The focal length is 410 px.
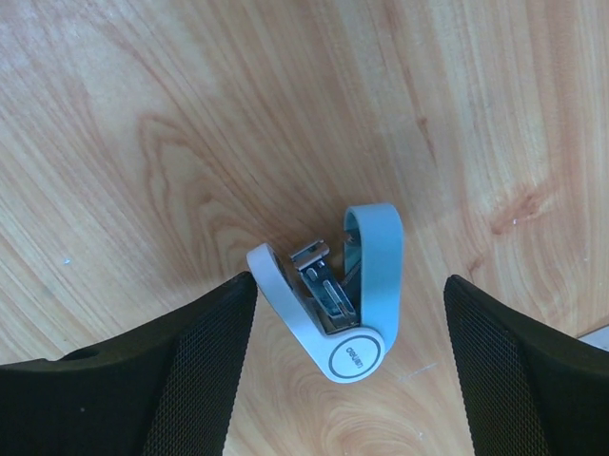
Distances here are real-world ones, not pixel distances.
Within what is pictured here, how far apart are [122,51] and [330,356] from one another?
0.117m

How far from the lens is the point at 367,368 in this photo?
0.512ft

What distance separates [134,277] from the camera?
15.2 cm

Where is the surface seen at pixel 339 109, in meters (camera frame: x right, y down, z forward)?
(0.012, -0.040, 0.139)

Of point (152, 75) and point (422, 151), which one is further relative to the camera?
point (422, 151)

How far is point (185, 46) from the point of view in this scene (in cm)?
12.3

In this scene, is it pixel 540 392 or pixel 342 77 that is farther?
pixel 342 77

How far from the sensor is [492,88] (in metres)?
0.147

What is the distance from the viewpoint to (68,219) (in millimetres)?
138

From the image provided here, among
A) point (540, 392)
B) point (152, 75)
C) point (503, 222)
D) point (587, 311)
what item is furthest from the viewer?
point (587, 311)

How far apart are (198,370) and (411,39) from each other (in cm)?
11.9

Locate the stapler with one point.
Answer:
(348,295)

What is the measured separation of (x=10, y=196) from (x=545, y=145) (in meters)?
0.193

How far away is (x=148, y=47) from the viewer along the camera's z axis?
0.121 metres

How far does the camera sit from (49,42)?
0.117m

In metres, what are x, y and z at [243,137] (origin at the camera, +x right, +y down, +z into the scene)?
(-0.020, -0.030, 0.137)

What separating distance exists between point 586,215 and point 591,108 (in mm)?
54

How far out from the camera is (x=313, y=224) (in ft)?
0.514
